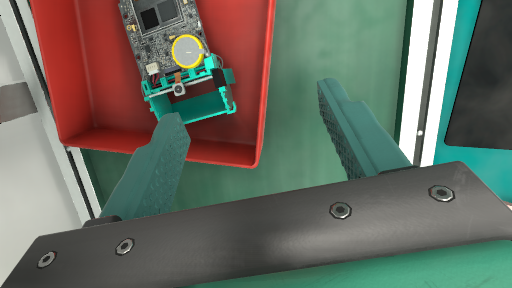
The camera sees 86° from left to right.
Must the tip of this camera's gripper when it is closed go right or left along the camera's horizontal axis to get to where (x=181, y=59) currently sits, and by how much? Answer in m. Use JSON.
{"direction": "left", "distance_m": 0.052}

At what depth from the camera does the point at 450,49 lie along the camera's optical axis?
20.5 centimetres

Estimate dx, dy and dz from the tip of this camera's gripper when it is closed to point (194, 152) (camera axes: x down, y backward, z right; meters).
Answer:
(0.025, -0.082, -0.049)

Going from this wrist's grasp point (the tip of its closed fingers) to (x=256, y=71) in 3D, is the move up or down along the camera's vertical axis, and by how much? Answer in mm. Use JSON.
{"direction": "up", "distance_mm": 44}

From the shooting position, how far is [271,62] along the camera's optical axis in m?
0.231

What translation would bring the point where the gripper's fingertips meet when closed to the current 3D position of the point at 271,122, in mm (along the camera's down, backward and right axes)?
(-2, -98, 18)

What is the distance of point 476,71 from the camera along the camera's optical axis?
0.689ft

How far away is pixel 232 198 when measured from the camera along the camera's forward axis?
28.6 centimetres

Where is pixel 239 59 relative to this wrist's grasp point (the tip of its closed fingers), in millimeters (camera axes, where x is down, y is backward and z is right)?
(-53, -78, -10)

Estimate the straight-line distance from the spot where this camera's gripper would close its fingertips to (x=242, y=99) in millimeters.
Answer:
93

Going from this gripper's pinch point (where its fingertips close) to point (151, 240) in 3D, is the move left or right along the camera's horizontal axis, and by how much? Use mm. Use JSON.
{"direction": "left", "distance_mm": 21}

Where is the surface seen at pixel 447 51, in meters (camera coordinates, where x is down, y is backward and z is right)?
(-0.070, -0.205, 0.144)

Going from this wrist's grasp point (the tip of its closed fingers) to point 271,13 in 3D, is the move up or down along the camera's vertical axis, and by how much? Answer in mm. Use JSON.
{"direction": "up", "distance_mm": 67}

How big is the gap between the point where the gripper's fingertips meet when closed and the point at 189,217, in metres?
0.093

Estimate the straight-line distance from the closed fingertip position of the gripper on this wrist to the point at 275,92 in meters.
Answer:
0.094

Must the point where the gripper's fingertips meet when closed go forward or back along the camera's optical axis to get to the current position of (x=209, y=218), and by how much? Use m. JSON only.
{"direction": "back", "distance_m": 0.086}

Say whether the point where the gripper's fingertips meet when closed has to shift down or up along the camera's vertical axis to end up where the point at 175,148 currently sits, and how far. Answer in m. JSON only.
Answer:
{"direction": "down", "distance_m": 0.020}

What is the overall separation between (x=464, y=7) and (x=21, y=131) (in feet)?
1.643

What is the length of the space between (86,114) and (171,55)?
0.112 metres

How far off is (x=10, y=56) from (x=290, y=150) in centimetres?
38.5
